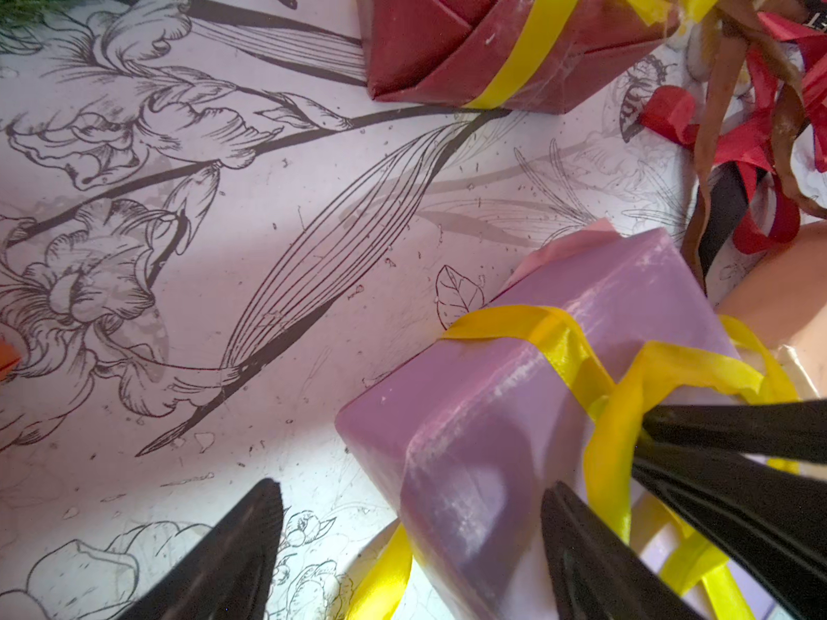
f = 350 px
To bring the red ribbon at x=825, y=52 and the gripper together by moving only the red ribbon at x=825, y=52, which way should it go in the camera view: left or right? Answer in JSON.
=> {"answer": "left"}
Which vertical edge of the picture, left or right, is furthest from the red ribbon at x=825, y=52? Answer in JSON.
=> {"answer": "left"}
